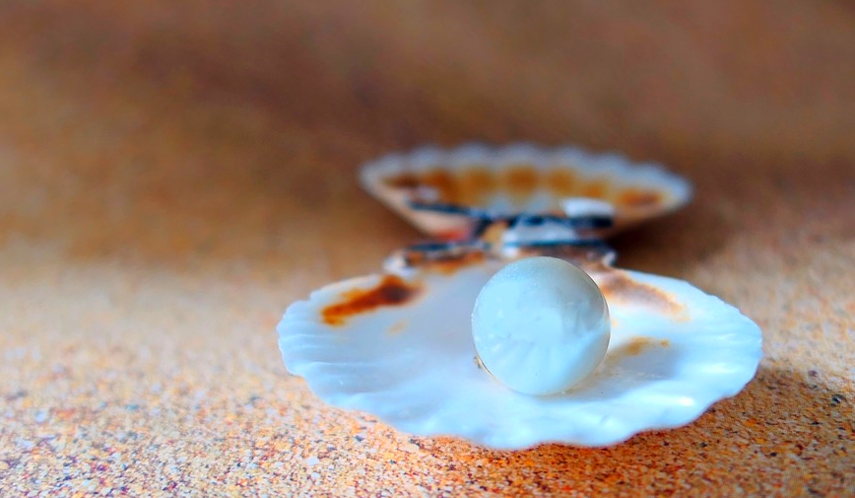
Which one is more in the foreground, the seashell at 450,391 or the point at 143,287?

the seashell at 450,391

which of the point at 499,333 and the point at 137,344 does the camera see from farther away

the point at 137,344

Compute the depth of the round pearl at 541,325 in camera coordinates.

0.087 m

